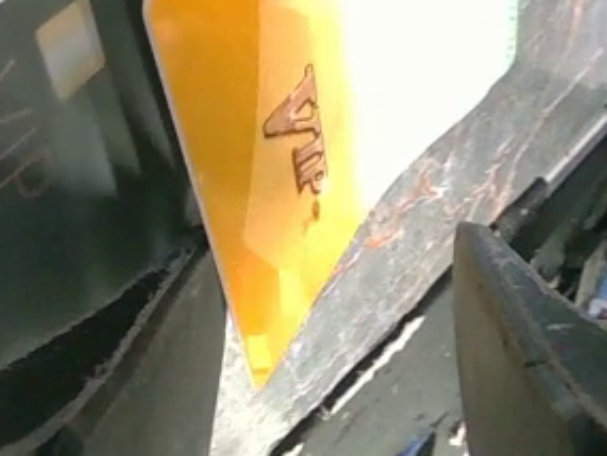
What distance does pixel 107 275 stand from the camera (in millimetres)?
134

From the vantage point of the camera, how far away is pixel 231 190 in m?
0.137

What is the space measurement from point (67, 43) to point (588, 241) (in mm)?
272

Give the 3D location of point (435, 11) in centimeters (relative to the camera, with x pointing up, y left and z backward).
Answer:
(4.4, -2.7, -18.1)

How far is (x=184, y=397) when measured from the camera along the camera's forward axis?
119 millimetres

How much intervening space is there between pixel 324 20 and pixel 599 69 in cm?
19.4

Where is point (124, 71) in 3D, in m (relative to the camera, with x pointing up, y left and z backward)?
(0.020, 0.023, -0.119)

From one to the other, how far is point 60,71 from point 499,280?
0.059 meters

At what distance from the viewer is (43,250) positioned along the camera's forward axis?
12.1 cm

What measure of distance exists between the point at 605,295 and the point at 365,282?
179 mm

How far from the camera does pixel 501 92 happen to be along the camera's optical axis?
0.251 meters

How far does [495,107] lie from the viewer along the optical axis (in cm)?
25.1

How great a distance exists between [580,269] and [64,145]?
262 millimetres

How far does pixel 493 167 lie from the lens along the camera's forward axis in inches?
10.60

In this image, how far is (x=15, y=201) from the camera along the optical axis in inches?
4.48

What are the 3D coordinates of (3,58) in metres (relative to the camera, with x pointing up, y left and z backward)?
(0.019, 0.033, -0.103)

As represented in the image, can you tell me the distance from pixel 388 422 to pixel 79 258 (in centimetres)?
18.3

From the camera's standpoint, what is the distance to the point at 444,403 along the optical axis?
1.052ft
